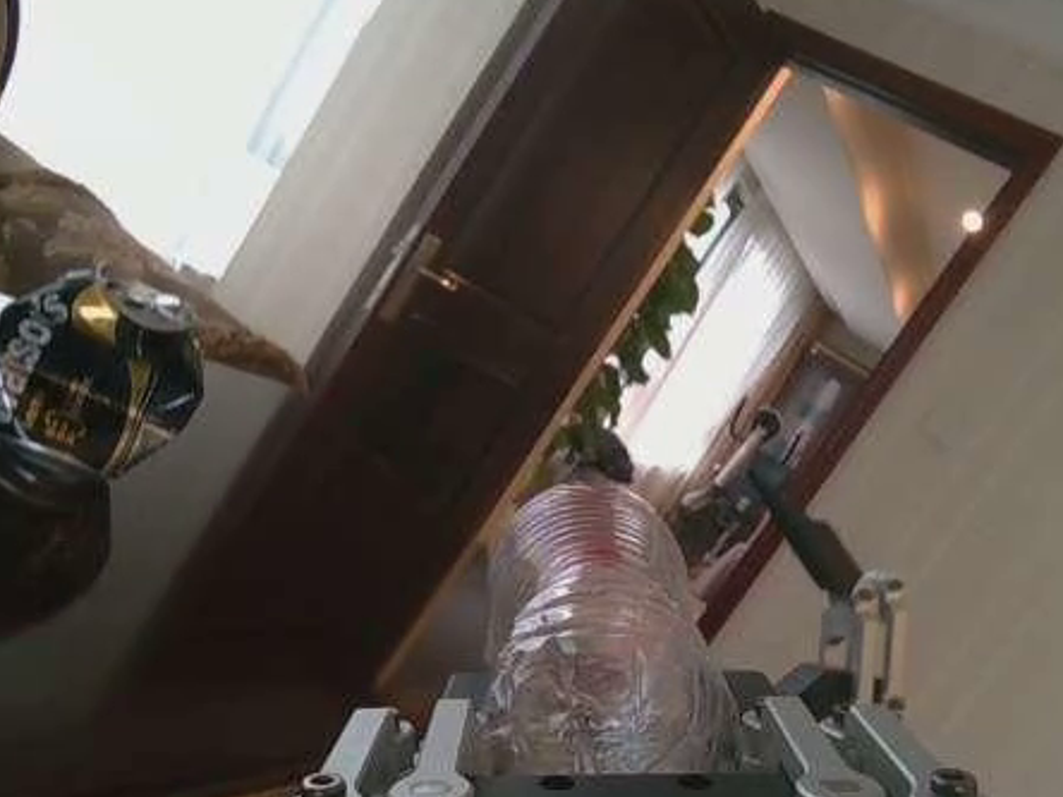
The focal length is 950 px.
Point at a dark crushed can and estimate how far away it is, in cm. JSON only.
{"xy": [92, 357], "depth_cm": 46.5}
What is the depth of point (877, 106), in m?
2.534
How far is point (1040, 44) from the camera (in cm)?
234.3
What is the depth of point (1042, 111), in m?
2.321
